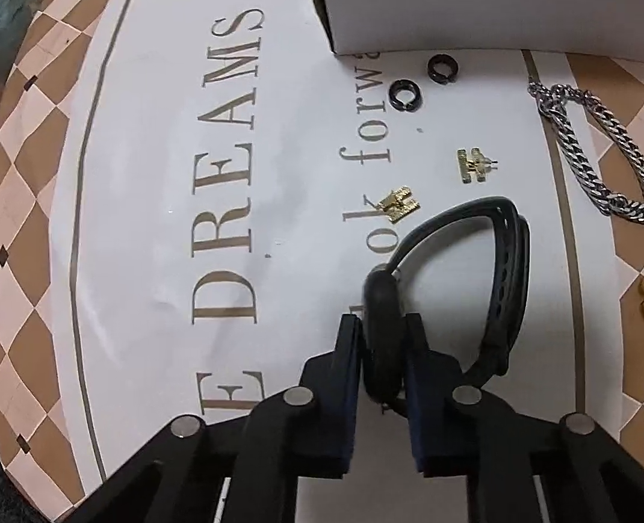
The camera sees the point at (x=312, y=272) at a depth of 5 inches.
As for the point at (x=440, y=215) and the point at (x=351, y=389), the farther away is the point at (x=440, y=215).
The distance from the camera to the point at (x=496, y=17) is 4 inches.
